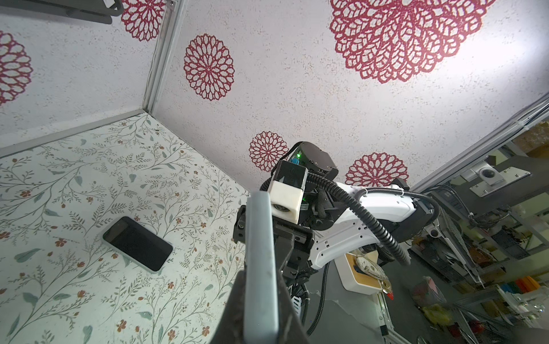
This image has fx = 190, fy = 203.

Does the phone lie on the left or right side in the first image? Left.
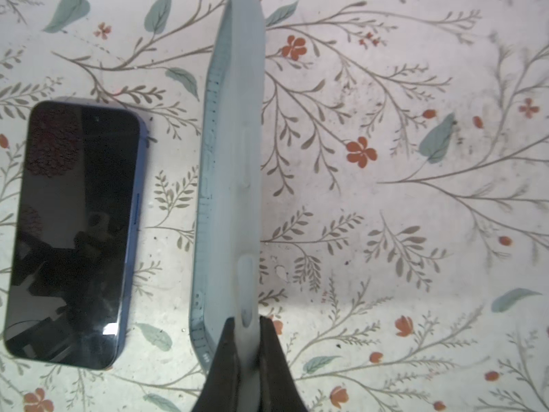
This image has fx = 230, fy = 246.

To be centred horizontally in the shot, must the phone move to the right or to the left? Right.
